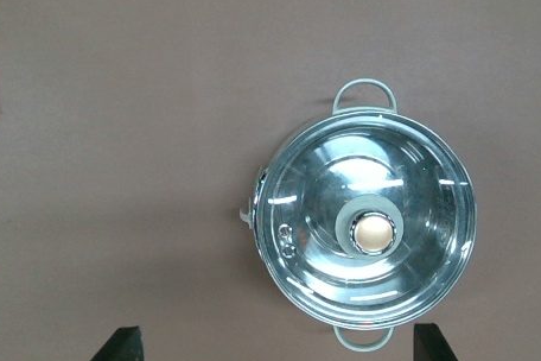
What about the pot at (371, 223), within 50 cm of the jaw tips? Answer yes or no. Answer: yes
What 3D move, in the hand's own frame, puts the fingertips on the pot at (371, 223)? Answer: 7.5 cm right / 3.1 cm down / 28.6 cm forward
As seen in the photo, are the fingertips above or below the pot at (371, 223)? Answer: below
